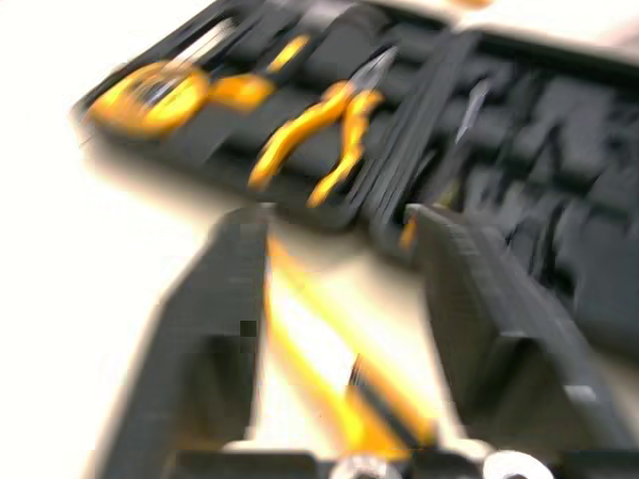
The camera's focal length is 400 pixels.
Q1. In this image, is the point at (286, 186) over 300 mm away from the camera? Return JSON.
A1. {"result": false}

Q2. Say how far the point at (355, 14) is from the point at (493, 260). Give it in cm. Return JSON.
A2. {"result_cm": 32.0}

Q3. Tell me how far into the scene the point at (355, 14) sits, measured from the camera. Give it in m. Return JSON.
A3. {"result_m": 0.326}

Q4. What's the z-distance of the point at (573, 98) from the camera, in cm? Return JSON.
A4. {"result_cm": 29.1}

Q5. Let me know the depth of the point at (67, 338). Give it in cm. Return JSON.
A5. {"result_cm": 20.3}

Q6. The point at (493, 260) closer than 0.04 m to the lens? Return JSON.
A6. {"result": false}

